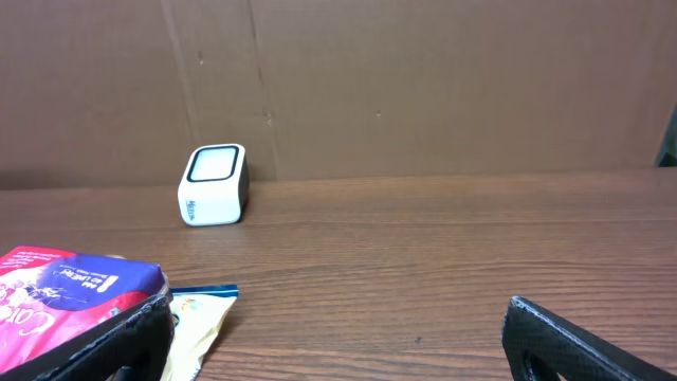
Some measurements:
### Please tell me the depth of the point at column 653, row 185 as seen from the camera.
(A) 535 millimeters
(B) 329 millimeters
(A)

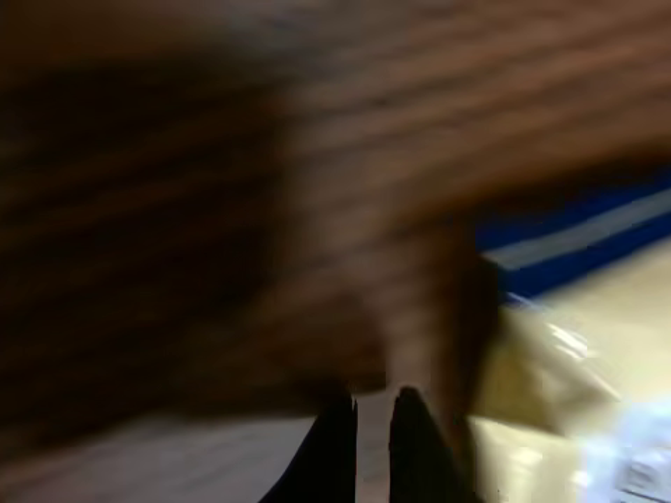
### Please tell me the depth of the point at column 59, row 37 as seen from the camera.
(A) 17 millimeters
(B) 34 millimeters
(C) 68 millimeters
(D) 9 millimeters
(C)

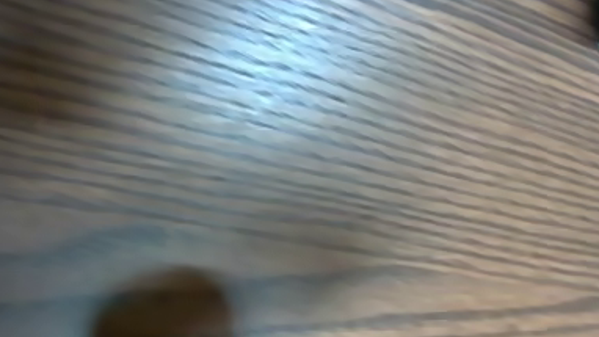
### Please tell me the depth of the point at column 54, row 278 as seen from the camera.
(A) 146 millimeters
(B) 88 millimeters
(A)

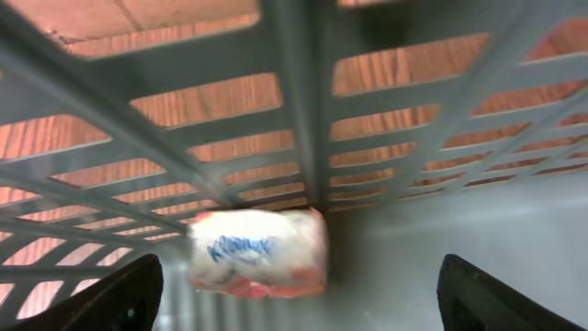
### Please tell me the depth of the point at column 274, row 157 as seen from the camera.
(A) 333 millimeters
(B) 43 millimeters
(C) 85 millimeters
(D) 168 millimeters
(C)

